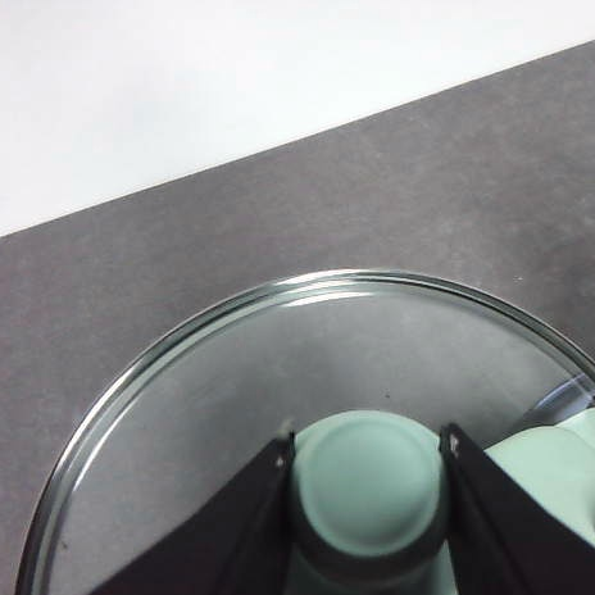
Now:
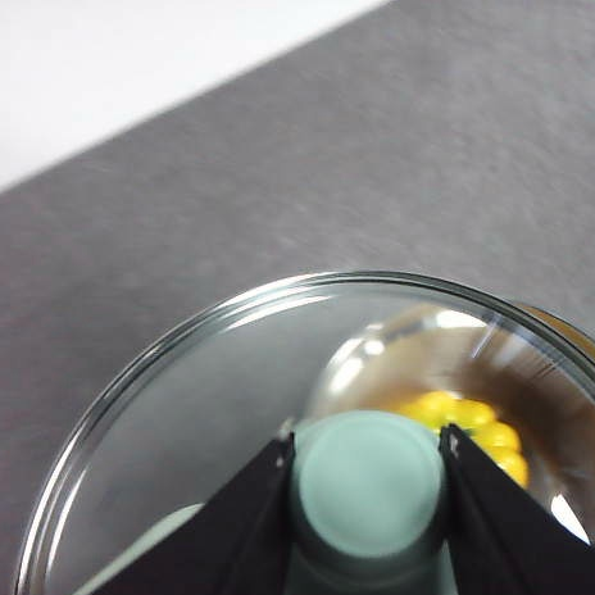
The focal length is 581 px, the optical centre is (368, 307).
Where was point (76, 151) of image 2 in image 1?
[403, 106]
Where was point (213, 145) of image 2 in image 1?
[524, 120]
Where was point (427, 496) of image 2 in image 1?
moved
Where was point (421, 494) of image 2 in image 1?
moved
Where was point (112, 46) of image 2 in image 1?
[465, 16]
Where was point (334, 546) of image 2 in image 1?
moved
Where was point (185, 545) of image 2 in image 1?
on the gripper
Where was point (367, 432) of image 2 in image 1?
moved
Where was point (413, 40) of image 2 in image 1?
out of view
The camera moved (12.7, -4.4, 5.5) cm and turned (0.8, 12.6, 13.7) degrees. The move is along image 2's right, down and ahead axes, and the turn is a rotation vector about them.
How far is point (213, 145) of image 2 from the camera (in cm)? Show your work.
Same point in image 1: (524, 120)
Lens distortion: small
Corrected for the turn = (524, 120) rotated by (-0.8, -12.6, -13.7) degrees = (348, 118)
Disparity in x = 348 - 213 = 135 px
Pixels from centre = 348 - 368 = -20 px
Depth = (focal length * move right - pixels from centre * move ahead) / disparity = (581 * 12.7 - (-20) * 5.5) / 135 = (7378.7 - (-110)) / 135 = 7488.7 / 135 = 55.5 cm
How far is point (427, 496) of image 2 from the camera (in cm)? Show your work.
Same point in image 1: it moved, so can't triangulate
Estimated depth: about 10.1 cm
